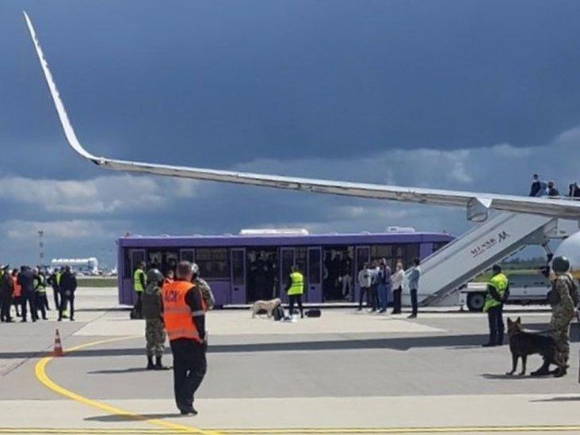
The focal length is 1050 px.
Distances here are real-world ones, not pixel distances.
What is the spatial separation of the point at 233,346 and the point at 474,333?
6.09 m

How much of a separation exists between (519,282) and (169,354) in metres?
20.7

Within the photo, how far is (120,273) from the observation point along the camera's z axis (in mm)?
39633

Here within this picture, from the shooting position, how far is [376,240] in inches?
1568

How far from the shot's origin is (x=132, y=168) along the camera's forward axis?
1956cm

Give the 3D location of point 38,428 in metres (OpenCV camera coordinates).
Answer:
(-2.59, 2.17, 10.94)

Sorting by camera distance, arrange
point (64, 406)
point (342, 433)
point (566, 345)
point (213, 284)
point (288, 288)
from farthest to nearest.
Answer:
point (213, 284) > point (288, 288) > point (566, 345) > point (64, 406) > point (342, 433)

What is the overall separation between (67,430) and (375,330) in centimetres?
1518

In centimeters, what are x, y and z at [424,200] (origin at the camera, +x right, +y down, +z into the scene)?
(264, -34, 2064)

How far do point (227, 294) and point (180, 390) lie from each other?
28211mm

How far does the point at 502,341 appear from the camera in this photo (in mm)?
20858

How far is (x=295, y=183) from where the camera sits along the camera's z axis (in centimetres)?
2005

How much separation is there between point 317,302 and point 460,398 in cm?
2717

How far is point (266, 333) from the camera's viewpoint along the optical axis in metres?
25.3

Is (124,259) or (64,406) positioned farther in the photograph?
(124,259)

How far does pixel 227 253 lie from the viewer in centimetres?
4007

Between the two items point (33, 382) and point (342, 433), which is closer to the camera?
point (342, 433)

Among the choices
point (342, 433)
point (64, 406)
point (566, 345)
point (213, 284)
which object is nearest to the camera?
point (342, 433)

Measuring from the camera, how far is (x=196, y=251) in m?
40.1

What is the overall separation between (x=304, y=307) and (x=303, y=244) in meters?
2.52

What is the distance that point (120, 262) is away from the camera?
39.7 metres

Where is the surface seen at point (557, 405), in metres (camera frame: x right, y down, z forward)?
(3.14, 2.20, 12.26)

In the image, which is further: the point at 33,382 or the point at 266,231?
the point at 266,231
